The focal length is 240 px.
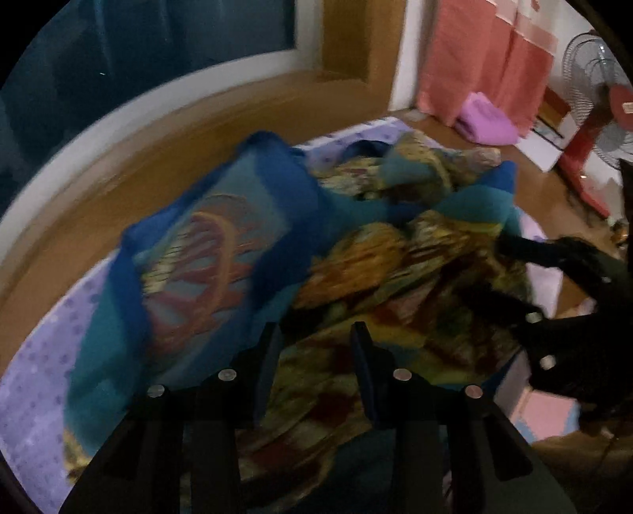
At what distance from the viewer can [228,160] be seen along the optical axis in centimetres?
25.1

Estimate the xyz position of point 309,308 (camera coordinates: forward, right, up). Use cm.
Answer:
(17.7, -0.5, -3.2)

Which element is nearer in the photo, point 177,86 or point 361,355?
point 361,355

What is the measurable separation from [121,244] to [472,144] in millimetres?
623

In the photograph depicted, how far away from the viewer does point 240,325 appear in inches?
7.19

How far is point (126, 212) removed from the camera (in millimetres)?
198

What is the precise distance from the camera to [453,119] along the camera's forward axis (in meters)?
0.398

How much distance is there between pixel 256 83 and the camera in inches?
11.43

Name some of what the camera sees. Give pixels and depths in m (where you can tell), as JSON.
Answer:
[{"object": "lilac dotted mat", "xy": [35, 380]}, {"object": "folded purple cloth", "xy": [486, 123], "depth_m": 0.363}, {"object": "red standing fan", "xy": [593, 103]}, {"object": "large patterned cloth", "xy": [356, 269]}, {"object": "wooden floor", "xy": [165, 158], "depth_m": 0.199}, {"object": "pink curtain", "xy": [486, 59]}]

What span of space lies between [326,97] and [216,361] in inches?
13.35

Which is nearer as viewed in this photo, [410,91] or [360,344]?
[360,344]

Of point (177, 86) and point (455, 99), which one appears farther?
point (455, 99)

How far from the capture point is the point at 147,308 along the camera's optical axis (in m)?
0.188

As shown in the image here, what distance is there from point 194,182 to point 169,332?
16.4 cm

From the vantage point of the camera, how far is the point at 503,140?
0.367 meters

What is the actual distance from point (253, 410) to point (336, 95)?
1.199ft

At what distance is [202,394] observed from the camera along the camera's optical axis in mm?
65

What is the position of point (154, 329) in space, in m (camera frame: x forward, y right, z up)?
(0.179, -0.146, -0.058)
